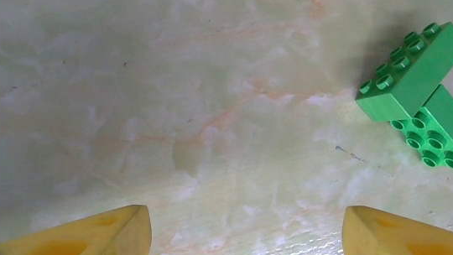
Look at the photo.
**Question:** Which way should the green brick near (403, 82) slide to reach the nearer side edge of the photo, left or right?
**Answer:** Right

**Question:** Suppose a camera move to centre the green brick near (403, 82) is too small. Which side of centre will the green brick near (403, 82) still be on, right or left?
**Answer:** Right

